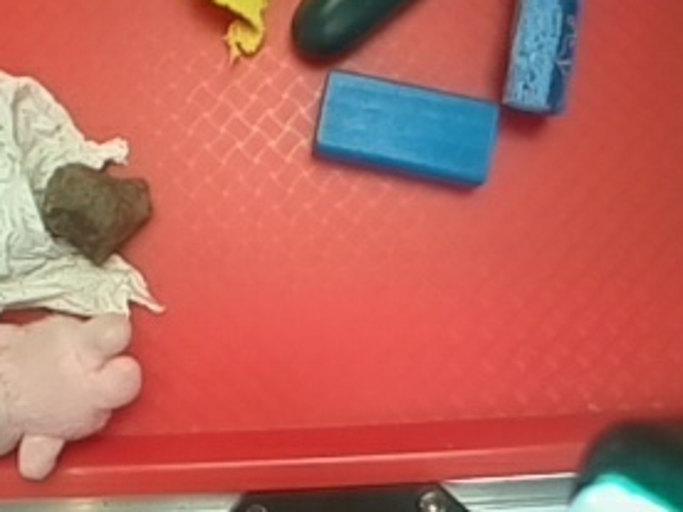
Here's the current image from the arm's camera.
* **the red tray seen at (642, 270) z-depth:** 12.0 in
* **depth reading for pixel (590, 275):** 11.9 in
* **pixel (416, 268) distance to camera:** 11.7 in
